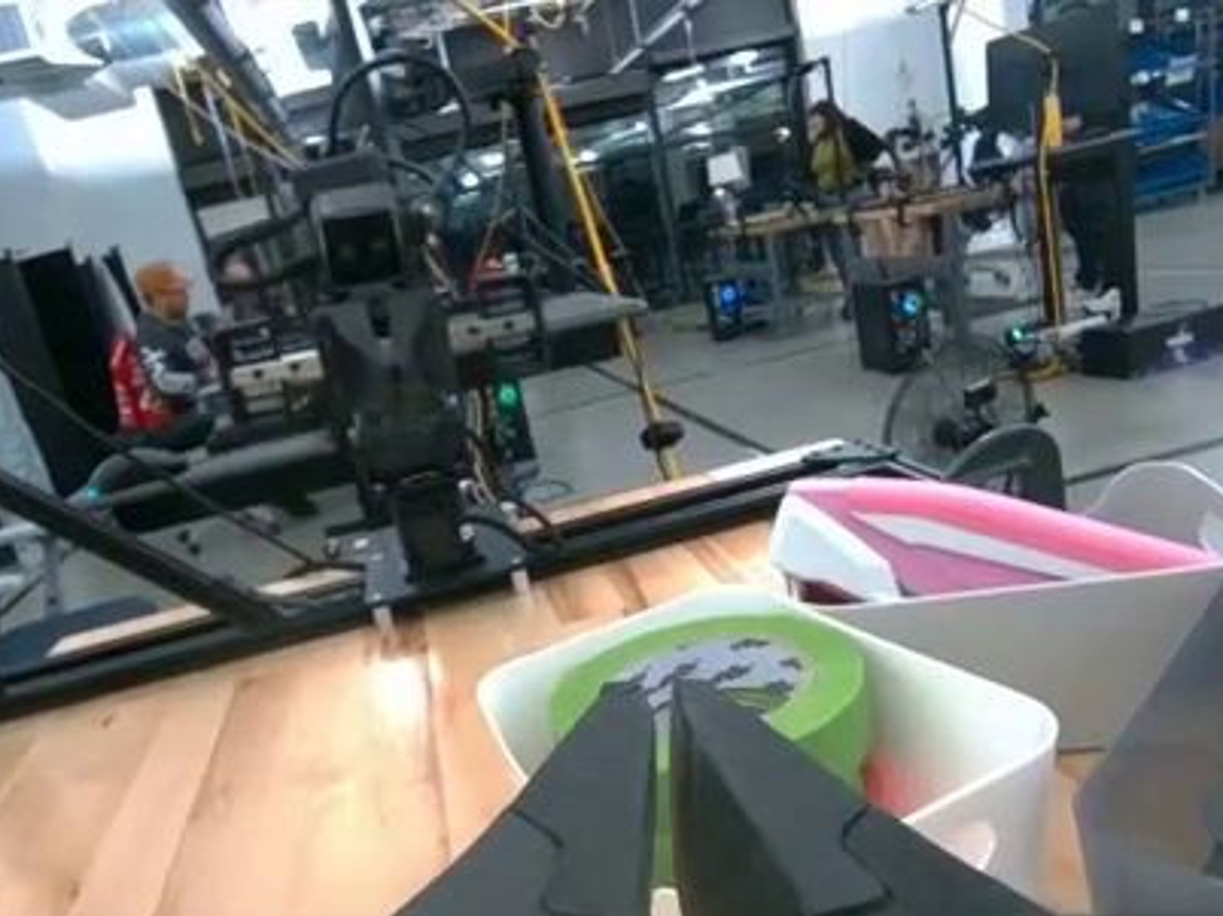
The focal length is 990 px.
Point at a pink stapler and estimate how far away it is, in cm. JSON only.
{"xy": [874, 537], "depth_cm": 43.4}
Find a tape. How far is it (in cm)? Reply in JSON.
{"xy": [780, 664], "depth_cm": 37.2}
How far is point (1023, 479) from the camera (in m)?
0.711
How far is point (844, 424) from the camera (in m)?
4.077
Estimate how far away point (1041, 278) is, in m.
4.162
